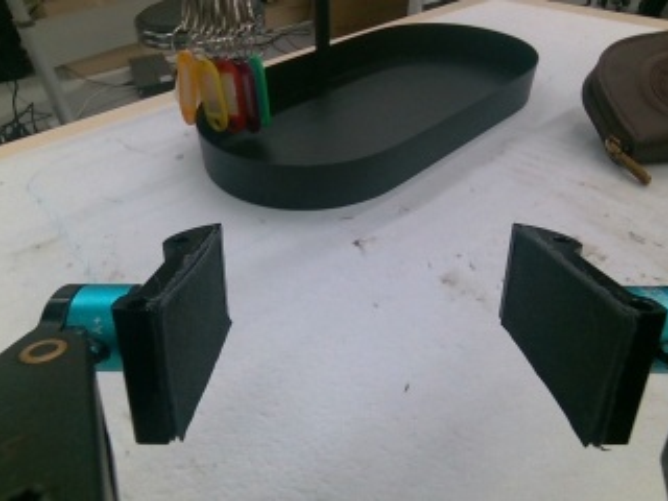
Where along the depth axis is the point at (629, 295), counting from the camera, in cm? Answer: approx. 7.4 cm
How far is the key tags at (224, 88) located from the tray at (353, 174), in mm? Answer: approx. 113 mm
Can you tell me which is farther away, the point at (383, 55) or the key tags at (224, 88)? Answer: the point at (383, 55)
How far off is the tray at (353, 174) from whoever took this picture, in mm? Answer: approx. 251 mm
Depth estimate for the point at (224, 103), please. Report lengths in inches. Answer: approx. 11.8 in
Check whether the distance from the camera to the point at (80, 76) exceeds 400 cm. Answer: no
